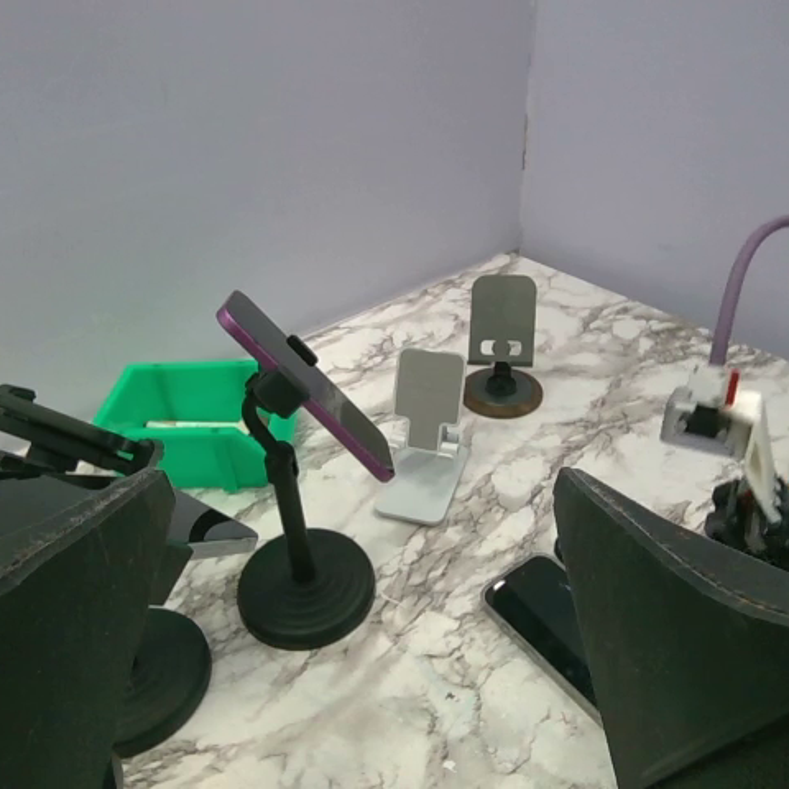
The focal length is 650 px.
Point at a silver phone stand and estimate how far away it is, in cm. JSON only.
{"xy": [428, 387], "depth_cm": 58.6}
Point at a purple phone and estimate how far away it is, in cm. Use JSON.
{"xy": [242, 319], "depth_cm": 37.2}
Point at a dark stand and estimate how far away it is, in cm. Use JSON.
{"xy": [308, 584], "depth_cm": 51.3}
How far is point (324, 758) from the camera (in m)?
0.420
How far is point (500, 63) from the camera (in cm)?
88.2
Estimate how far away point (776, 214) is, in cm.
73.8
